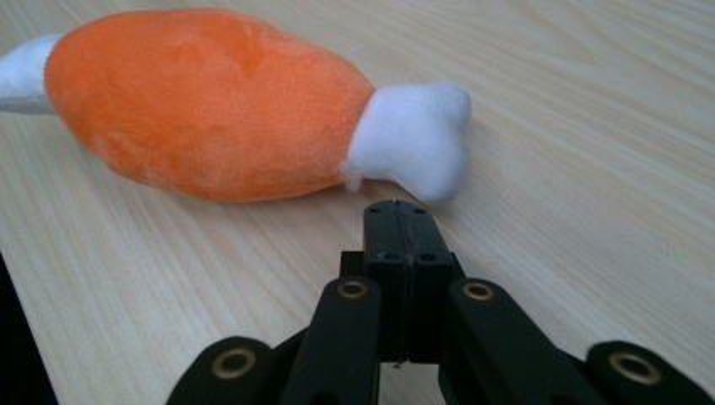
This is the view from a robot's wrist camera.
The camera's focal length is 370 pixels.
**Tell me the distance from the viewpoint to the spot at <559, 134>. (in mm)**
145 mm

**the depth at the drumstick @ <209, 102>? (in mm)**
112 mm

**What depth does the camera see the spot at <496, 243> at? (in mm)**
127 mm

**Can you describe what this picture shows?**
A plush toy with an orange body and white ends lies on a light wooden surface, with a closed black gripper in front of it.

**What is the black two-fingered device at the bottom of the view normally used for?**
It is a gripper, used for grasping and holding objects.

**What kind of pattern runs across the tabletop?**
The tabletop has a pale, streaky wood-grain pattern.

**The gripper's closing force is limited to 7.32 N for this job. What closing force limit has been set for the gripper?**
The closing force limit is 7.32 N.

